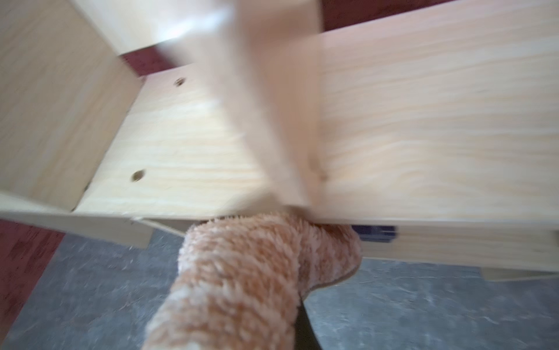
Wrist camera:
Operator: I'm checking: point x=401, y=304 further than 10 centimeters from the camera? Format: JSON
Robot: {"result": true}
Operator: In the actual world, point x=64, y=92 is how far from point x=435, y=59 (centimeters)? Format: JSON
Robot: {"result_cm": 25.9}
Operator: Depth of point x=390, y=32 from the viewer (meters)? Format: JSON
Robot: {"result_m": 0.143}
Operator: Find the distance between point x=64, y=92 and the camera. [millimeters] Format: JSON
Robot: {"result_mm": 146}
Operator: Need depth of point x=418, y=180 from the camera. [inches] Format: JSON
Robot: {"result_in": 3.5}
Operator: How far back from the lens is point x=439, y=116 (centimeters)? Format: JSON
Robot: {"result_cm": 10.1}
